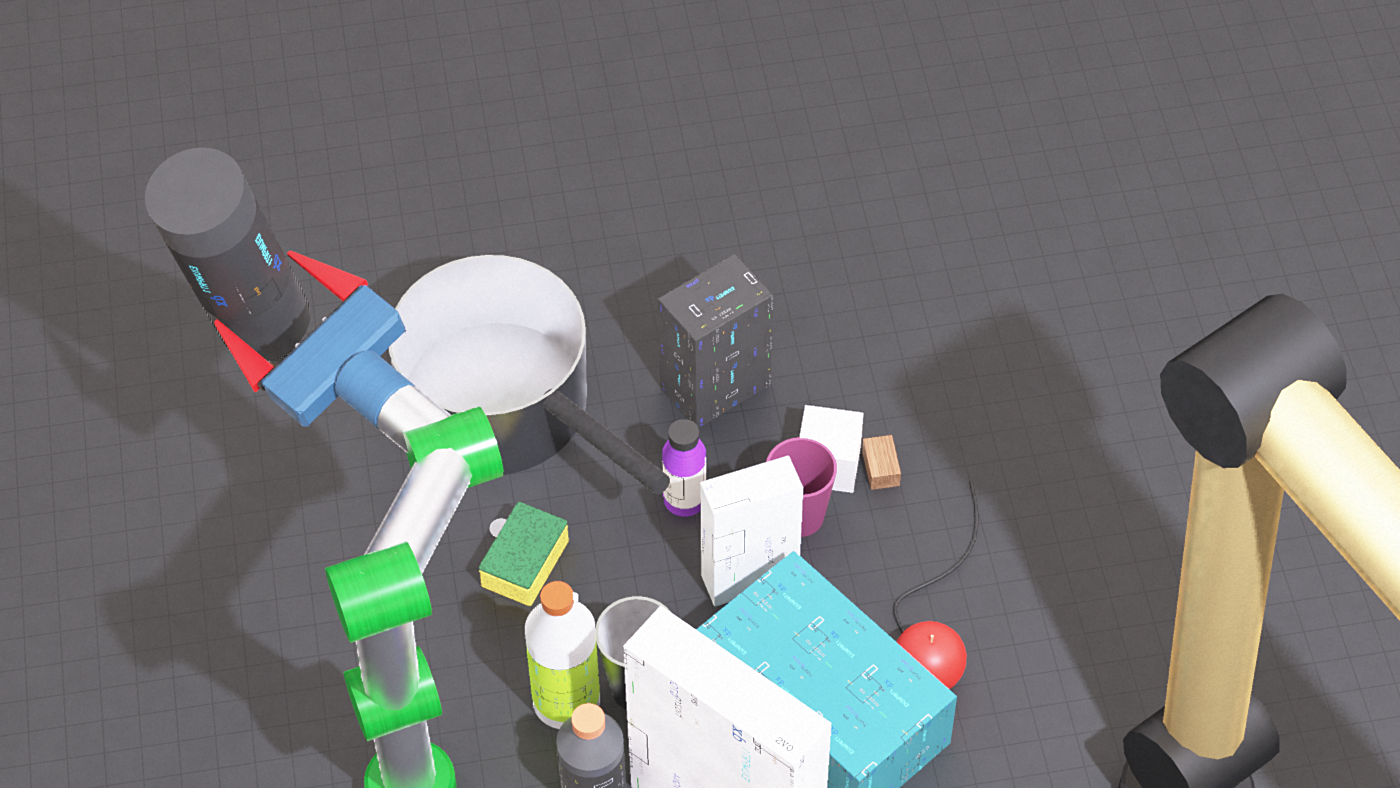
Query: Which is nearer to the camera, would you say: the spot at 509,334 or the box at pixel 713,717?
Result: Of the spot at 509,334 and the box at pixel 713,717, the shallower in depth is the box at pixel 713,717.
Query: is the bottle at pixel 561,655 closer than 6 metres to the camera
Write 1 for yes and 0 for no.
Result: 1
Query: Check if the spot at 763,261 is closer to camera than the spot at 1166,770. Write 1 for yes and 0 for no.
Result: 0
